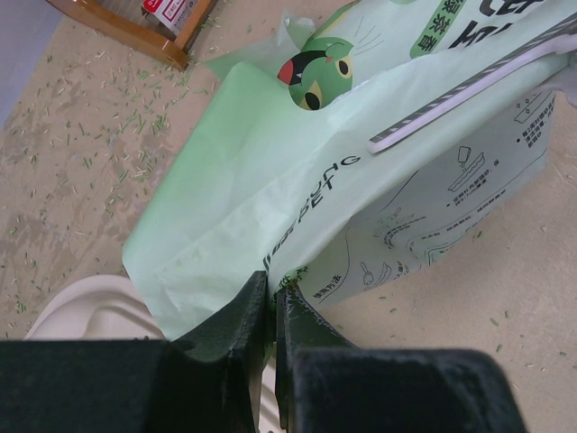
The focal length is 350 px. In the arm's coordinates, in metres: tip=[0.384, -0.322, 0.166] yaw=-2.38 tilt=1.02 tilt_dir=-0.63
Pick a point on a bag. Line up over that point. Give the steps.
Bag: at (281, 191)
Where the gripper would land: (329, 278)
Gap right in the picture ≈ 0.006 m, after correcting for the viewing angle (in raw pixels, the point is left of the landing spot)
Gap up in the picture ≈ 0.035 m
Picture right, in the arm's axes = (cos(yaw), sin(yaw)) = (cos(-2.38), sin(-2.38)) = (-0.724, -0.690)
Picture up, in the arm's axes = (-sin(yaw), cos(yaw)) = (0.690, -0.724)
Move = gap right · picture right + gap up · picture up = 0.006 · (-0.724, -0.690) + 0.035 · (0.690, -0.724) = (0.020, -0.029) m
Goal = tip + move = (0.384, -0.322) + (0.020, -0.029) = (0.404, -0.351) m
Distance to move = √(0.020² + (-0.029)²) = 0.035 m
Lined up to begin with (within 0.02 m)? 0.035 ≥ 0.02, so no
